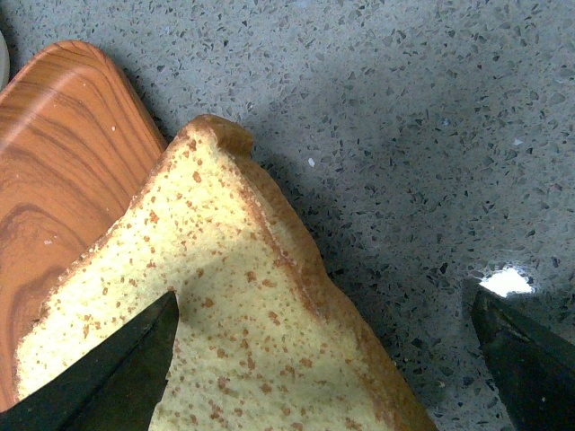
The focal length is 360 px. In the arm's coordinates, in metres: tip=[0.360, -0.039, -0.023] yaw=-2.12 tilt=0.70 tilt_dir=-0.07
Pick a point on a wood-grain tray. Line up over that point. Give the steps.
Wood-grain tray: pixel (62, 153)
Spot straight below the gripper: (315, 299)
Error right in the picture ≈ -0.122 m
Error up in the picture ≈ 0.056 m
Picture right, in the arm's axes = (cos(yaw), sin(yaw)) = (cos(-2.12), sin(-2.12)) = (-0.522, -0.853)
Picture up, in the arm's axes = (-sin(yaw), cos(yaw)) = (0.853, -0.522)
Move = error right * picture right + error up * picture up = -0.122 * (-0.522, -0.853) + 0.056 * (0.853, -0.522) = (0.111, 0.075) m
Goal = tip + move = (0.360, -0.039) + (0.111, 0.075) = (0.471, 0.036) m
Distance to move = sqrt(0.111^2 + 0.075^2) = 0.134 m
Lined up before the move (within 0.02 m)? 0.134 >= 0.02, so no
